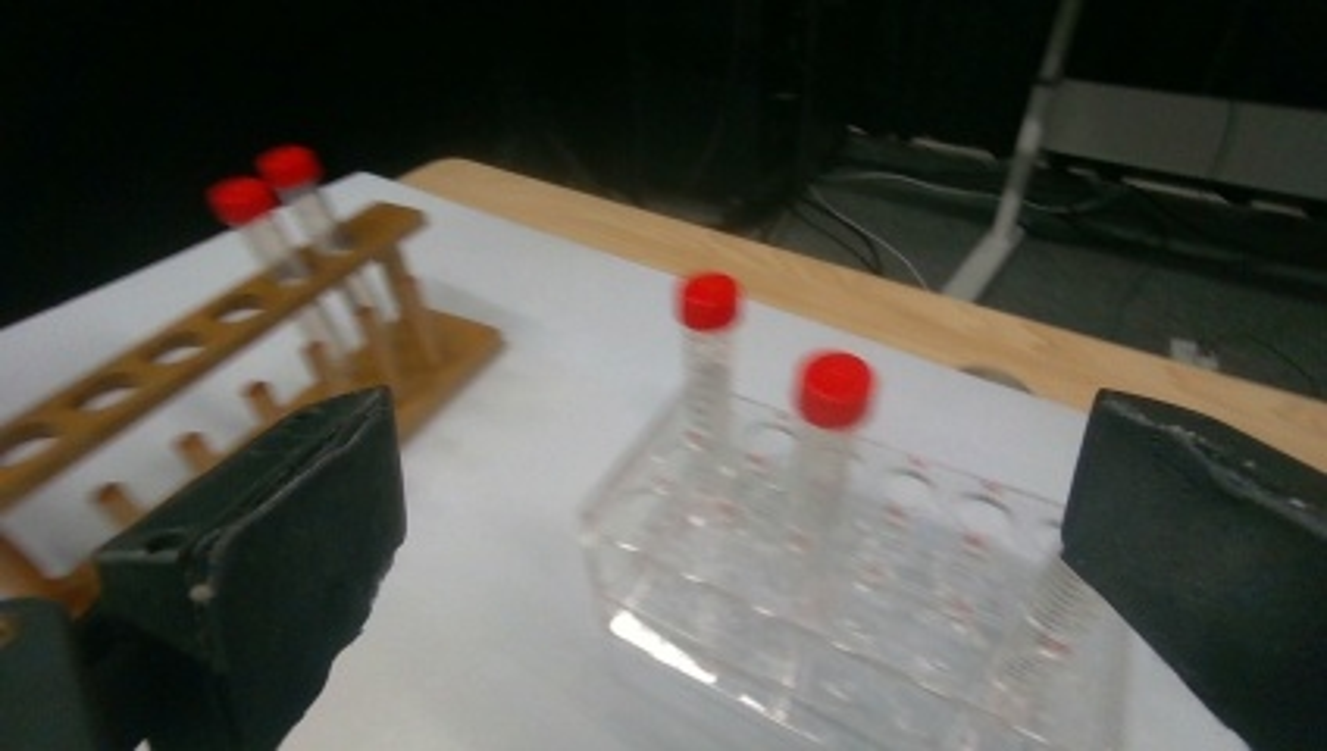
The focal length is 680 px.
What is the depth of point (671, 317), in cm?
42.2
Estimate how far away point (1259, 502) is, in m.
0.062
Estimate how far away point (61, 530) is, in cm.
31.8
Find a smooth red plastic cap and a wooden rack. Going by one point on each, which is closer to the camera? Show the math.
Smooth red plastic cap: at (837, 386), depth ≈ 17.7 cm
Wooden rack: at (430, 348), depth ≈ 35.9 cm
Comparison: 17.7 < 35.9
Answer: smooth red plastic cap
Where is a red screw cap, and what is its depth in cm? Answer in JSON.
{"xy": [242, 198], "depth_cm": 28.0}
